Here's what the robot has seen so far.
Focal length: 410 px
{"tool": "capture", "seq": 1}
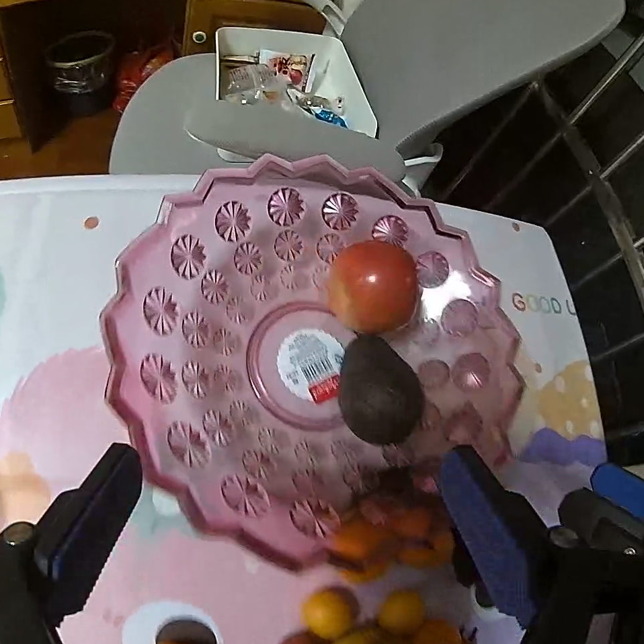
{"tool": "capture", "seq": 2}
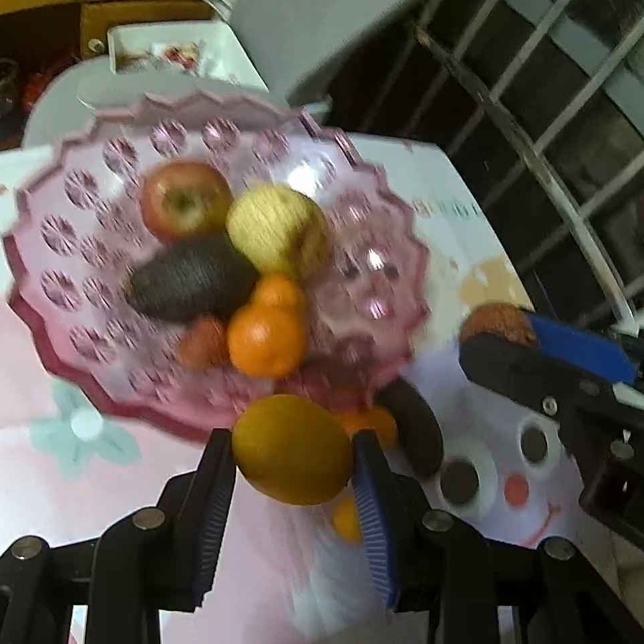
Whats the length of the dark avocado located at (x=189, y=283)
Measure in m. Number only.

0.08

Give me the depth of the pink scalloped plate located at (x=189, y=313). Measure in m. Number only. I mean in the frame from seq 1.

0.27

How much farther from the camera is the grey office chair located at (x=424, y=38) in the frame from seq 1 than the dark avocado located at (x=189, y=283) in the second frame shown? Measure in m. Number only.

0.22

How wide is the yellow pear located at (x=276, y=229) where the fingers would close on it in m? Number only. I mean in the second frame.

0.07

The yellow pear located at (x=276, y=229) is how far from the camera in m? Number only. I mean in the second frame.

0.25

